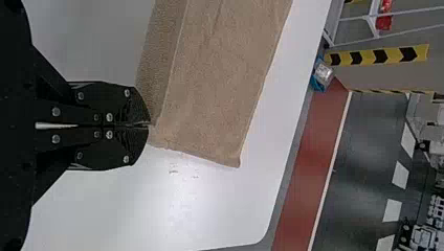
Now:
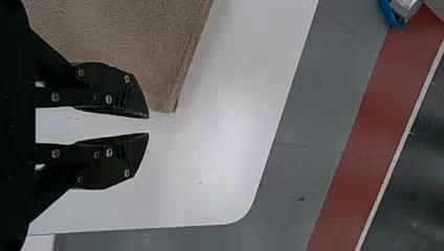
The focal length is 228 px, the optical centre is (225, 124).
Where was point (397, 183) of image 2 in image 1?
[327, 213]
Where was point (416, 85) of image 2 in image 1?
[334, 132]
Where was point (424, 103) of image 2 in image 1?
[340, 146]
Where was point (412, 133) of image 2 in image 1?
[334, 170]
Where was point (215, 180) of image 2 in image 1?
[250, 210]
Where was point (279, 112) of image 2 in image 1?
[283, 165]
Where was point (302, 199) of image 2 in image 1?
hidden
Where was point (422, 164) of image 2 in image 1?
[342, 195]
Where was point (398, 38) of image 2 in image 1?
[320, 97]
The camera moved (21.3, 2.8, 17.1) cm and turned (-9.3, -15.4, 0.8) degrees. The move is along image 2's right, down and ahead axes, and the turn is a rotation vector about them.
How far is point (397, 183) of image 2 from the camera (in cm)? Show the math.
Match in image 1: (327, 213)
Lens distortion: small
Without the rotation = (327, 213) rotated by (9.3, 15.4, -0.8) degrees = (406, 182)
Parallax in x = 406 - 397 = 9 px, too small to triangulate
Depth by eye ≈ 246.5 cm
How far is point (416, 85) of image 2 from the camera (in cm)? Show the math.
Match in image 1: (334, 132)
Lens distortion: small
Without the rotation = (334, 132) rotated by (9.3, 15.4, -0.8) degrees = (424, 90)
Parallax in x = 424 - 416 = 8 px, too small to triangulate
Depth by eye ≈ 209.5 cm
